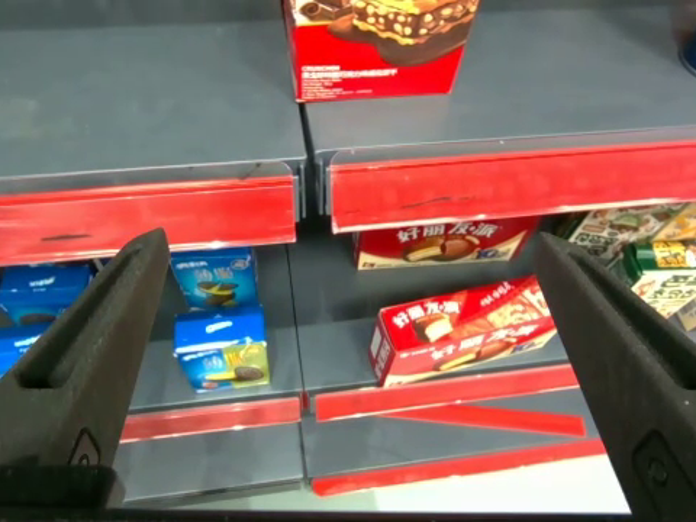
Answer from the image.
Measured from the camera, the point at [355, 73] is twenty-eight centimetres away.
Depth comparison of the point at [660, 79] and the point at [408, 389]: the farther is the point at [408, 389].
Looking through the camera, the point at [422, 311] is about fifty-nine centimetres away.
